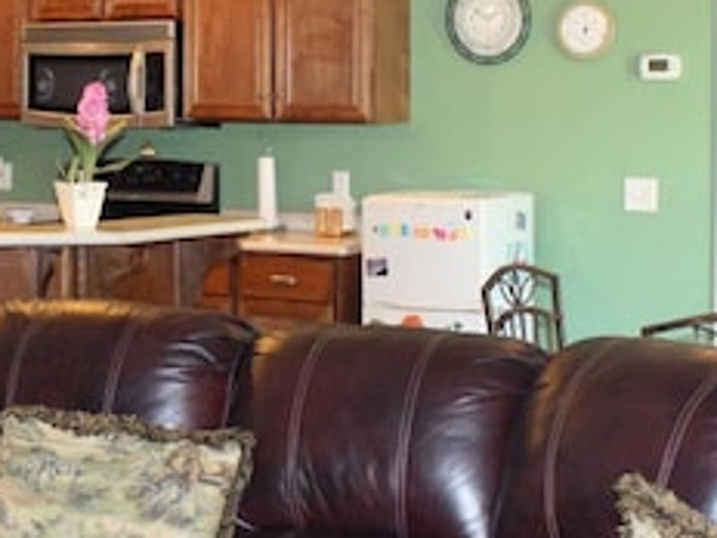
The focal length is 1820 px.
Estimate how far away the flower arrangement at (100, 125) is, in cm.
536.7
